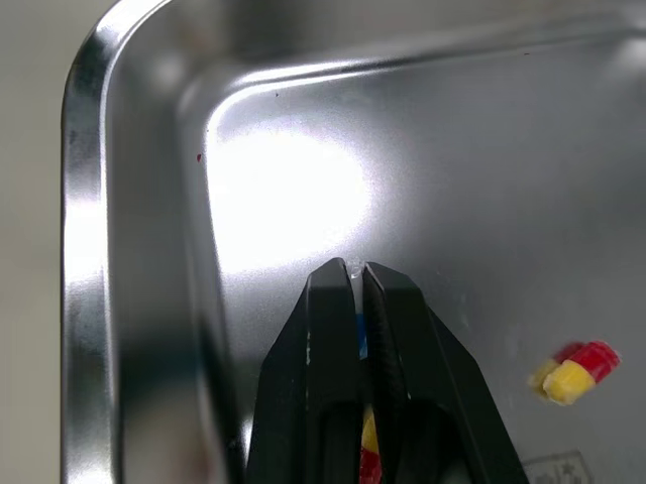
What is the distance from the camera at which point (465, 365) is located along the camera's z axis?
6.6 cm

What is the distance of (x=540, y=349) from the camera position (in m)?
0.107

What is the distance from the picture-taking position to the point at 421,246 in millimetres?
114

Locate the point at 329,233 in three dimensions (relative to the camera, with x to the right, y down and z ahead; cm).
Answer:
(0.2, -0.3, 11.4)

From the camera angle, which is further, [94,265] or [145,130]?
[145,130]

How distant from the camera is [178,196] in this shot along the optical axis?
11.2 cm

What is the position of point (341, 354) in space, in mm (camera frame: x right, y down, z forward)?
(3, 18, 63)

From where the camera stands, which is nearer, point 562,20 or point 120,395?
point 120,395

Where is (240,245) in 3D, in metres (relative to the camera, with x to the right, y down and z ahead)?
(-0.023, 0.000, 0.111)

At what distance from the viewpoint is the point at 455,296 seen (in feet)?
0.366

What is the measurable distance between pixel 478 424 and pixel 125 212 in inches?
3.47

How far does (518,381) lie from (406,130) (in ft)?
0.264

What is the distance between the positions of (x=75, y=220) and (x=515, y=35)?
0.149 metres

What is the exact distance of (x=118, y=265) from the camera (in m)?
0.090

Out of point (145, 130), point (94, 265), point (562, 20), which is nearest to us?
point (94, 265)

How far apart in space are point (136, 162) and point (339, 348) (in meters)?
0.076

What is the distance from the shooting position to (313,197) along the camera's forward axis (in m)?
0.117

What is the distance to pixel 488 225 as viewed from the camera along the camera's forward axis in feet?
0.388

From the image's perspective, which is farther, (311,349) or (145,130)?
(145,130)

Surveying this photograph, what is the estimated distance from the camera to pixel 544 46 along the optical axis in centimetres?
13.9

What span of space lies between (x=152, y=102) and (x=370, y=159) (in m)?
0.066

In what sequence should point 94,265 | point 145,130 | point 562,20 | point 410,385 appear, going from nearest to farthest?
point 410,385 → point 94,265 → point 145,130 → point 562,20
